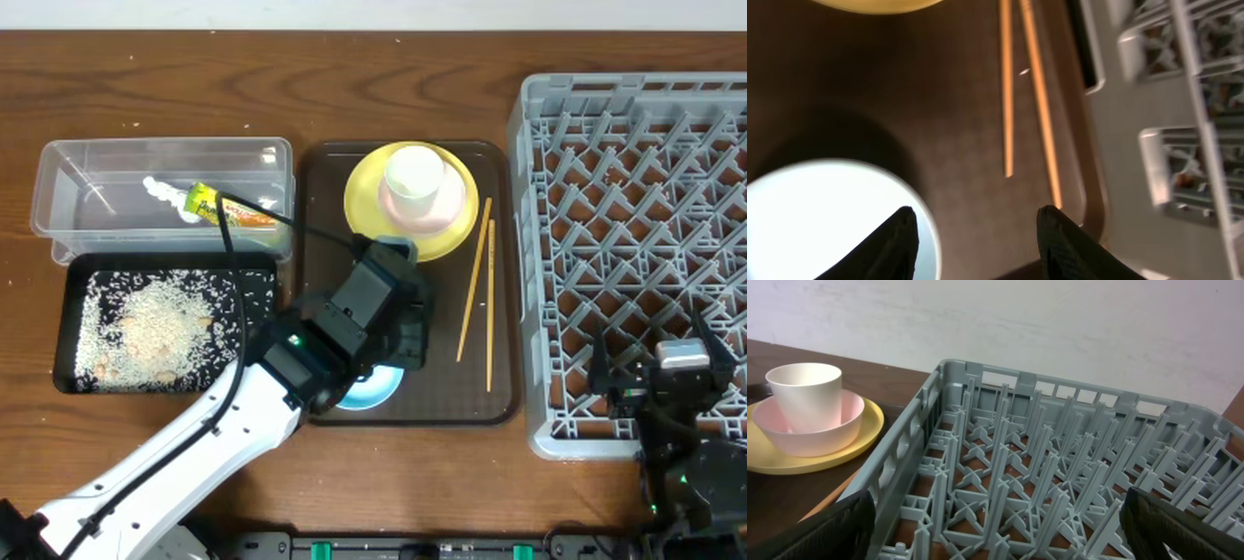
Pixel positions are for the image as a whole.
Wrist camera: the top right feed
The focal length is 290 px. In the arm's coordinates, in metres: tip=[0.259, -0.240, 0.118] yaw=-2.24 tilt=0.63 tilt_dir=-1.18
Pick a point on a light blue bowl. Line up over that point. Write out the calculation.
Light blue bowl: at (802, 225)
Spot straight below the gripper: (913, 177)
Error right in the picture ≈ -0.070 m
Error up in the picture ≈ -0.027 m
Picture right, in the arm's axes = (cos(yaw), sin(yaw)) = (cos(-2.24), sin(-2.24)) = (-0.620, -0.784)
Picture up, in the arm's axes = (-sin(yaw), cos(yaw)) = (0.784, -0.620)
Move = error right × picture right + error up × picture up = -0.070 × (-0.620, -0.784) + (-0.027) × (0.784, -0.620) = (0.022, 0.072) m
Target = tip + move = (0.259, -0.240) + (0.022, 0.072) = (0.281, -0.168) m
Distance to move = √(0.022² + 0.072²) = 0.075 m
Lined up before moving (within 0.02 m)? 0.075 ≥ 0.02, so no
